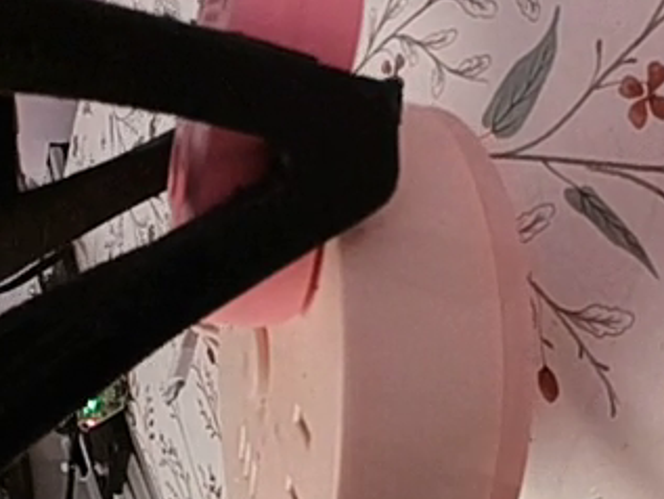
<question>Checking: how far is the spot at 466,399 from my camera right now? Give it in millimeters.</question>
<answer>~95 millimeters</answer>
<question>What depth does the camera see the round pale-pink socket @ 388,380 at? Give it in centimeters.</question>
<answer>~9.1 centimeters</answer>
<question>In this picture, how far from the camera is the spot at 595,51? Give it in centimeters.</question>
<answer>~14.8 centimeters</answer>
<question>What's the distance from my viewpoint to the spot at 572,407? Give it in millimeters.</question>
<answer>~151 millimeters</answer>
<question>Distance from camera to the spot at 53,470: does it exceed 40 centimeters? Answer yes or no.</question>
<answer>Yes</answer>
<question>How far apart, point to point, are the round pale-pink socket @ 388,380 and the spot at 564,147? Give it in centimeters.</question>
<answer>~8.8 centimeters</answer>
